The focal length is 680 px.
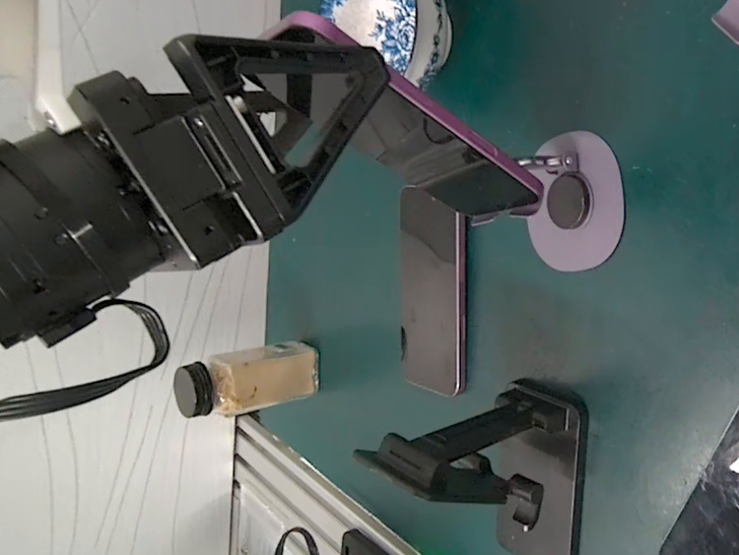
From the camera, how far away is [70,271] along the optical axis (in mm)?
278

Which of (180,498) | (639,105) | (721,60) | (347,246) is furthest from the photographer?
(180,498)

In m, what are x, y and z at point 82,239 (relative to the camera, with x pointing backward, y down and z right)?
(-0.277, -0.013, -0.089)

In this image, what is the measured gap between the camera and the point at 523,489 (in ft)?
1.36

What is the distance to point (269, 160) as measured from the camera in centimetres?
28.1

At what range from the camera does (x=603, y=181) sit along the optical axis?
0.40m

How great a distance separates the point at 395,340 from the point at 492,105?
0.21 m

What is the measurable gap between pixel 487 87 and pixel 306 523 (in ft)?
1.48

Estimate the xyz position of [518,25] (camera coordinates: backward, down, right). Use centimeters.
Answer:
(-46.0, -16.2, 10.2)

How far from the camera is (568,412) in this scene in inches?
16.87

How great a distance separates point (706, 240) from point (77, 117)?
11.23 inches

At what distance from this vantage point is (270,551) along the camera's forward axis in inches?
31.14

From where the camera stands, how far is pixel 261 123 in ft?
0.92

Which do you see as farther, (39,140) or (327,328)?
(327,328)

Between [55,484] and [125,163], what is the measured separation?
547 mm

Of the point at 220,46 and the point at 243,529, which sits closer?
the point at 220,46

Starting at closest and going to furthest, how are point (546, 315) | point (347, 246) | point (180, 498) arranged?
point (546, 315)
point (347, 246)
point (180, 498)

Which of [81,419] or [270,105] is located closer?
[270,105]

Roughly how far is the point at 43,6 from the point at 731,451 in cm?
34.7

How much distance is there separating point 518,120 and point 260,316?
41.6cm

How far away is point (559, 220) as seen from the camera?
430 millimetres

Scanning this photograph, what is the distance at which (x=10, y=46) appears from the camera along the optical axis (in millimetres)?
279

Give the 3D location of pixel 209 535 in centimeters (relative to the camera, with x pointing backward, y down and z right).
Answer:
(-84.4, 25.7, -15.3)
